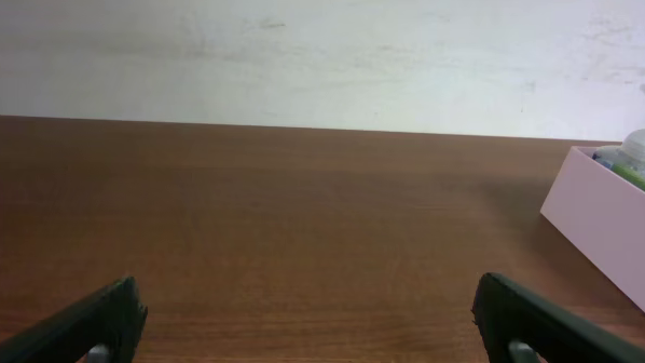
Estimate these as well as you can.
**Question:** What distance is the soap box located at [600, 211] from the camera at, in centimeters? Answer in JSON.
**Answer:** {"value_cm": 35.6}

**Question:** What's the lateral misalignment of the soap box located at [600, 211] relative to the jaws, in centimeters? Answer in JSON. Count right as positive.
**Answer:** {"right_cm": 29.6}

